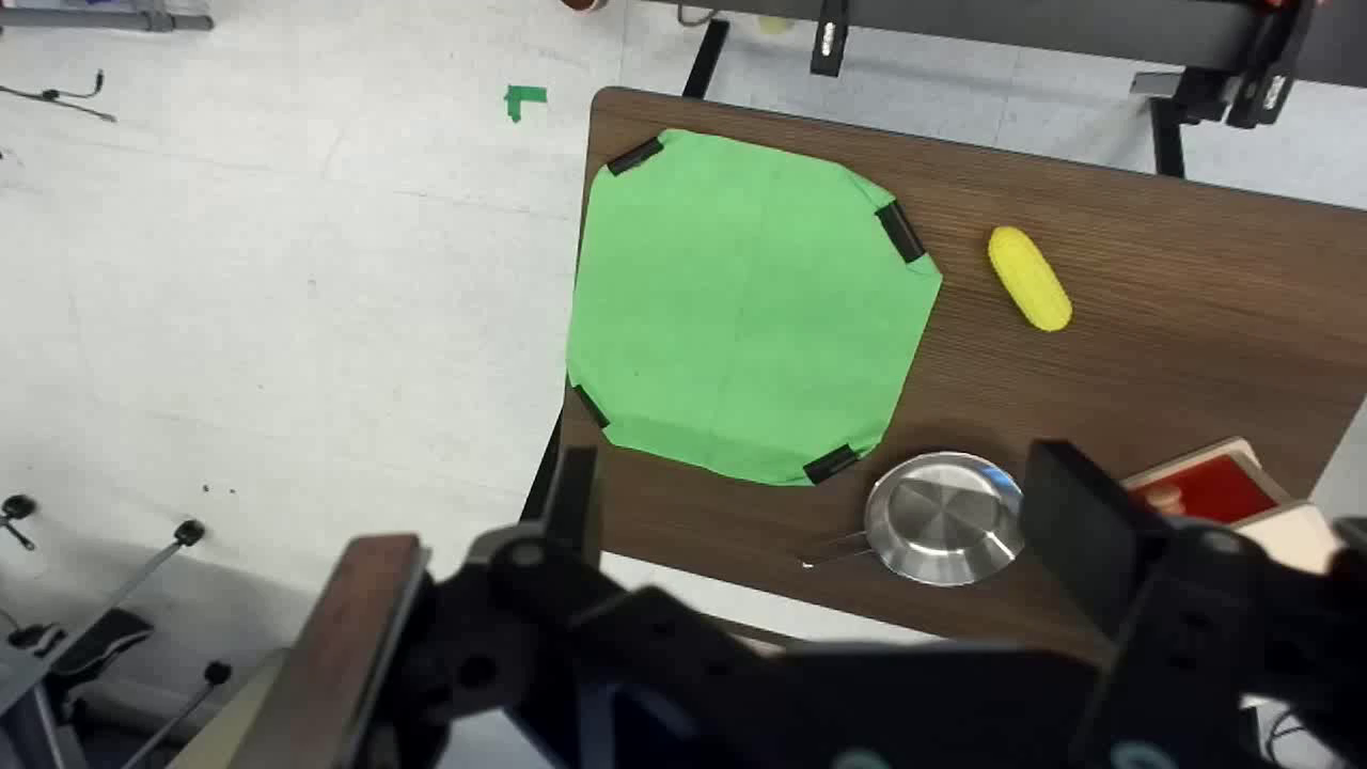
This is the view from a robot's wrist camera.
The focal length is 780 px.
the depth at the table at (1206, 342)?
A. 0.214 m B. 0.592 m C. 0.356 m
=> B. 0.592 m
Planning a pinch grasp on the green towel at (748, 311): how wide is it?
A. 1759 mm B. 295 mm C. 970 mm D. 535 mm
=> B. 295 mm
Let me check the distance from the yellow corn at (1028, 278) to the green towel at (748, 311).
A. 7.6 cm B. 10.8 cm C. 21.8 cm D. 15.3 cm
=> C. 21.8 cm
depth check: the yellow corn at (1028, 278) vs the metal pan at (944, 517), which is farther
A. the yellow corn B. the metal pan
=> B. the metal pan
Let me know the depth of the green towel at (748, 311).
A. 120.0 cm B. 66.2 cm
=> B. 66.2 cm
